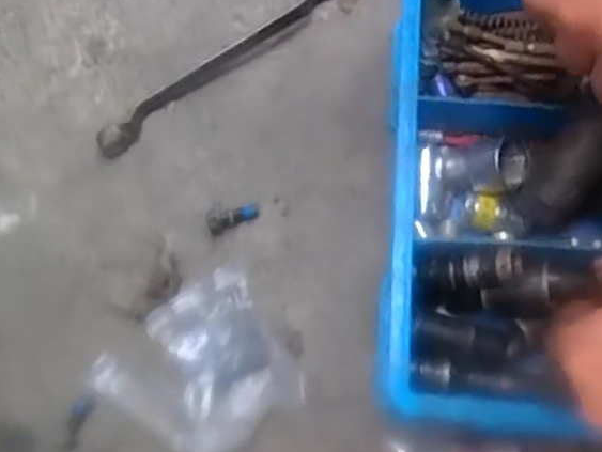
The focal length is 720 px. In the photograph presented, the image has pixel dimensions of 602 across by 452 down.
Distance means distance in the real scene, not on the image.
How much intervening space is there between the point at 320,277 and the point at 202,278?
71mm

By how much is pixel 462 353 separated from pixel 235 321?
12.9 cm

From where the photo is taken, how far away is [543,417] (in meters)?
0.350

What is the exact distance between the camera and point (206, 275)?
1.424 ft

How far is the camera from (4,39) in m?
0.485

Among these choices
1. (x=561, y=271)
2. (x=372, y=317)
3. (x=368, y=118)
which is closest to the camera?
(x=561, y=271)

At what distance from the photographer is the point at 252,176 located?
46.0 cm

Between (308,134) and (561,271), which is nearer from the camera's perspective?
(561,271)

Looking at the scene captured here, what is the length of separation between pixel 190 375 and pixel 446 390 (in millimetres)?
142

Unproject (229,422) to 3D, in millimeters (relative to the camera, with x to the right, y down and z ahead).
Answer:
(-40, 111, 402)

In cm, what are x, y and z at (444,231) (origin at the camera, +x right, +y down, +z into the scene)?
(8.5, 0.3, 42.9)

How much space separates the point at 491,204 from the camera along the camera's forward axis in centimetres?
42.0

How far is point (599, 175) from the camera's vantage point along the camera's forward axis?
387mm

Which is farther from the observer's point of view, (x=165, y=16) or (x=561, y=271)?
(x=165, y=16)

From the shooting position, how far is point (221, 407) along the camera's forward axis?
0.402 metres

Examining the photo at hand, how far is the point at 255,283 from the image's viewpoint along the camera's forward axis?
43.3 cm

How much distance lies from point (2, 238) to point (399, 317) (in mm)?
255

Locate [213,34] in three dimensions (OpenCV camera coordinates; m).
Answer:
(-0.059, -0.128, 0.487)

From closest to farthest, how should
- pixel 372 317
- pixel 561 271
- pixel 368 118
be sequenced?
pixel 561 271 → pixel 372 317 → pixel 368 118

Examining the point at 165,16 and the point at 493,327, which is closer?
the point at 493,327

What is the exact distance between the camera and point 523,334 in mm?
402

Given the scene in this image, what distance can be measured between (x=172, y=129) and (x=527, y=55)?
0.739 ft

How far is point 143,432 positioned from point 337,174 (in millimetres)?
196
